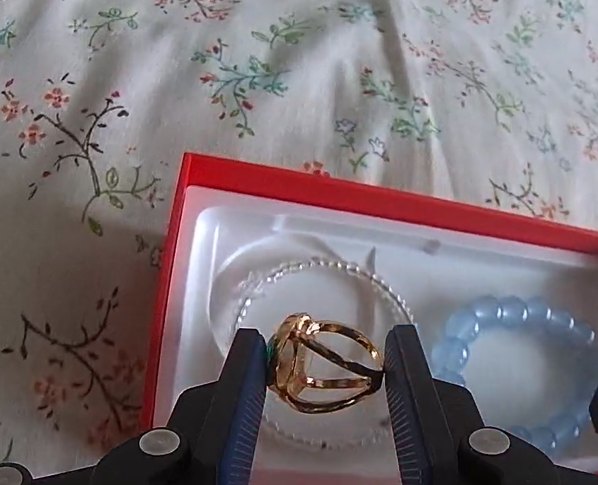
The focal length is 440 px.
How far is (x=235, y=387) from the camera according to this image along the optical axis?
9.7 centimetres

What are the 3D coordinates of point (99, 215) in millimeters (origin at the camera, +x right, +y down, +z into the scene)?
(-75, -9, 184)

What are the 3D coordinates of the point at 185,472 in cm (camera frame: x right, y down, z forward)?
(-1.9, 3.7, 7.7)

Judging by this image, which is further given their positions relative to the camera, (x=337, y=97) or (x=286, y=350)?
(x=337, y=97)

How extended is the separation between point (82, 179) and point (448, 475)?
0.549 ft

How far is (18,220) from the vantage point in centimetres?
17.1

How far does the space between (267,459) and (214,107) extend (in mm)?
148

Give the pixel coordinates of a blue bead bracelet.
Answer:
(521, 354)

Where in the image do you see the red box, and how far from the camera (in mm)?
(400, 201), 163 mm

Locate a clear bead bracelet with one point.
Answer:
(330, 273)

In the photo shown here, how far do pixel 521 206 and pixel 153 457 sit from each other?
0.23 meters

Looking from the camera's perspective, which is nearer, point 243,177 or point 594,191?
point 243,177

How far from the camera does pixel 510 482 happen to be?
0.215ft

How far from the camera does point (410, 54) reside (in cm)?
27.4

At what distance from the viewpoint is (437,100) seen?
262mm

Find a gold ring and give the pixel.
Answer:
[323,373]

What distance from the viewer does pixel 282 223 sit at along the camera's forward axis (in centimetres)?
16.5

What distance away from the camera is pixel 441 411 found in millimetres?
85

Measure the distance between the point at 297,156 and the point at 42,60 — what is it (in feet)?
0.41

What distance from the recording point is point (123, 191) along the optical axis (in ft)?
0.63
